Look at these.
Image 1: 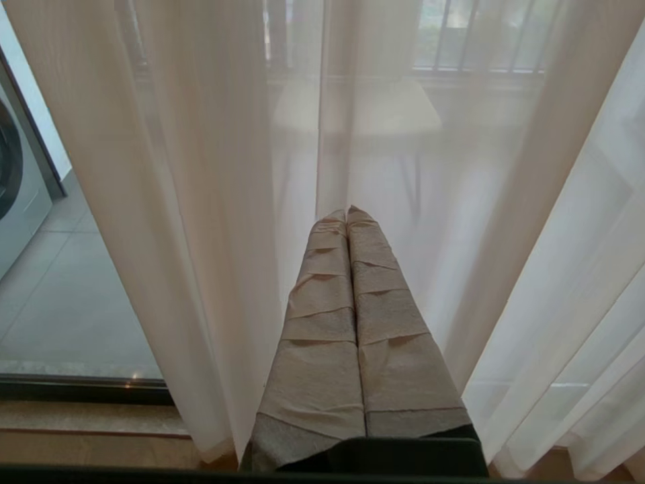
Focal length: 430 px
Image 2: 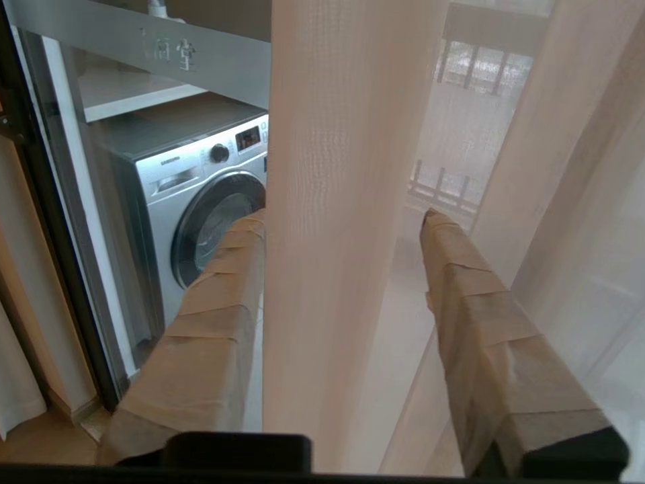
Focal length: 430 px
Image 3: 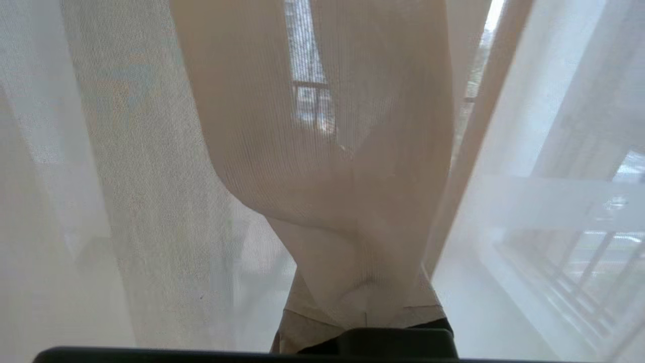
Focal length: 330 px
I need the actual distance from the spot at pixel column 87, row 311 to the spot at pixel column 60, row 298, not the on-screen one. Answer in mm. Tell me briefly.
Somewhere around 30 mm.
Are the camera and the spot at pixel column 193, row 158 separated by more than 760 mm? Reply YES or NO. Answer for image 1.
NO
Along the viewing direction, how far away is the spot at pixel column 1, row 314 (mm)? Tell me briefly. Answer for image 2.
It's 1106 mm away.
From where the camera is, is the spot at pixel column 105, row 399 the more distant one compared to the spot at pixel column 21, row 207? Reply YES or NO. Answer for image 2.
YES
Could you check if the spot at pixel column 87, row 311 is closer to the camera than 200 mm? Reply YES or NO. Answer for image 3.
NO
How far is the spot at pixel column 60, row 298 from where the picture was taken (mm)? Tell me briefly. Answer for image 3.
351 mm, roughly.
